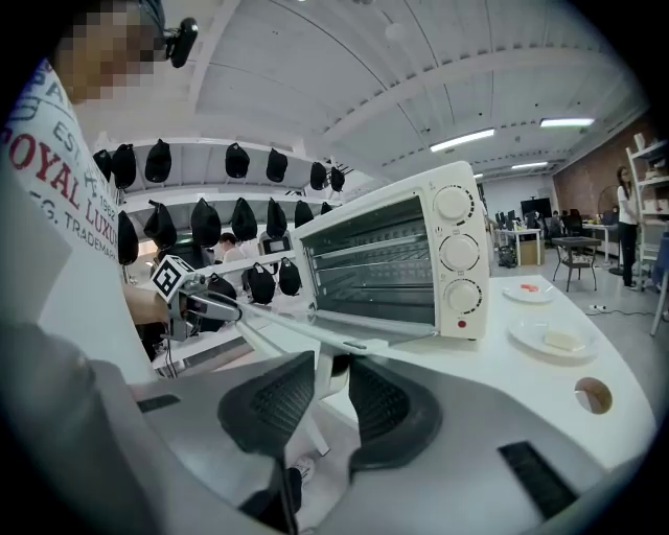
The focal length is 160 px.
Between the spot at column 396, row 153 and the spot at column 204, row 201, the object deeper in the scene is the spot at column 396, row 153.
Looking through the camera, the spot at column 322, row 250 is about 45.0 cm away.
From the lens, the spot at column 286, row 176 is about 146.1 cm away.
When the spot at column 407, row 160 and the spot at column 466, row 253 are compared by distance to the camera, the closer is the spot at column 466, row 253.
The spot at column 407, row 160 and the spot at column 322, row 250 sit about 427.9 cm from each other.
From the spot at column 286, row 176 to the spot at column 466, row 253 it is 176.1 cm.
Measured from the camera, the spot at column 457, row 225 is 16.6 cm away.
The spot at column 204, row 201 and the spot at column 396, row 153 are 383.1 cm apart.
